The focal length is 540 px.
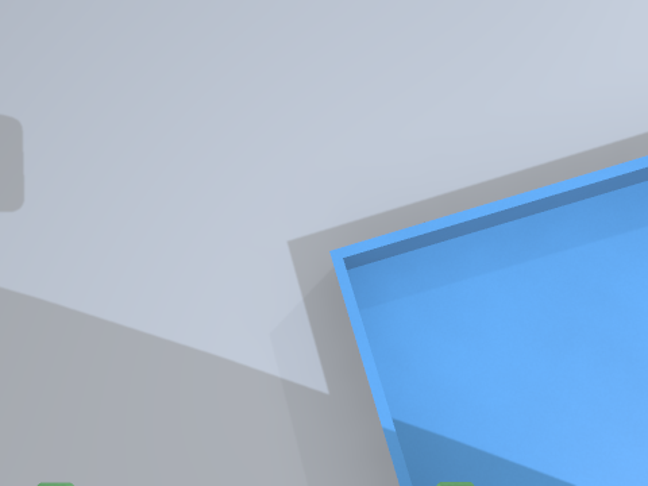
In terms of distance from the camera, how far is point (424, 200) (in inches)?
7.68

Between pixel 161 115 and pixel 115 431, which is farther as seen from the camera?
pixel 161 115

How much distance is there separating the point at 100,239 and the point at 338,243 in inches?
3.61

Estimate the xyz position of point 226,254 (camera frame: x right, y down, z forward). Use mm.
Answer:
(-36, 4, 197)

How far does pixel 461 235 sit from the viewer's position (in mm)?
187

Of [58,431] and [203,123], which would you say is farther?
[203,123]

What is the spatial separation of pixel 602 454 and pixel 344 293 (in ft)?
0.303

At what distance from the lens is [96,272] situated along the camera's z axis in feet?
0.655

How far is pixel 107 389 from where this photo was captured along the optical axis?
0.188 meters

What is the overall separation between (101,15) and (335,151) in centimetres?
12.2

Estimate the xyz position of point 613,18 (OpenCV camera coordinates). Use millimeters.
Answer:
(108, -84, 206)

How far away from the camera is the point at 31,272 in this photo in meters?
0.202

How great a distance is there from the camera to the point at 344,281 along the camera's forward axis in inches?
6.58

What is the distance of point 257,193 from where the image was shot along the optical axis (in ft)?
0.661

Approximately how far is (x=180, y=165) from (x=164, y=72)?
4.3 cm

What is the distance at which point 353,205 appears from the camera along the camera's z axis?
0.197 meters
